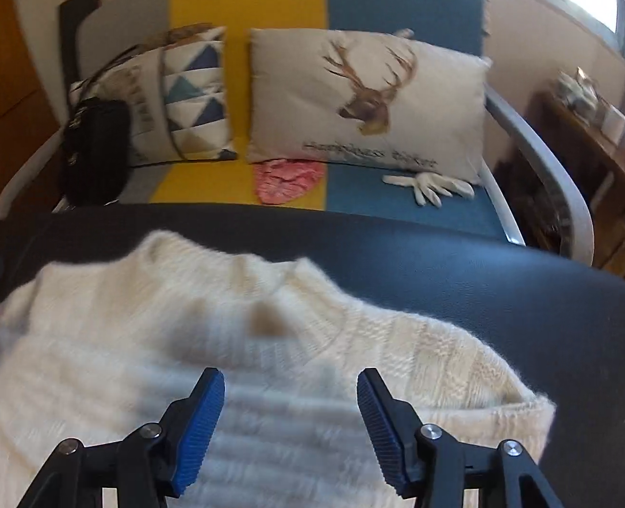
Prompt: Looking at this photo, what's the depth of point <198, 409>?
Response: 77 millimeters.

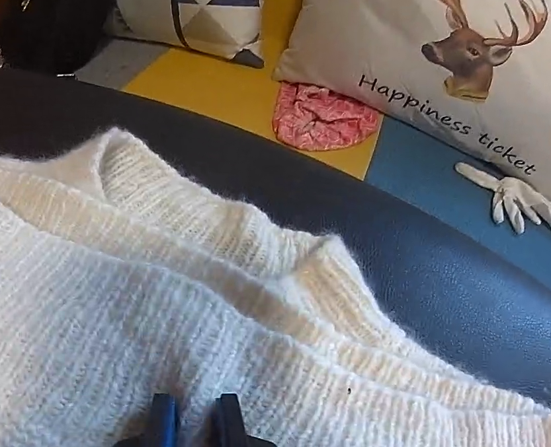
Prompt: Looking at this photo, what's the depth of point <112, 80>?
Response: 583 millimeters.

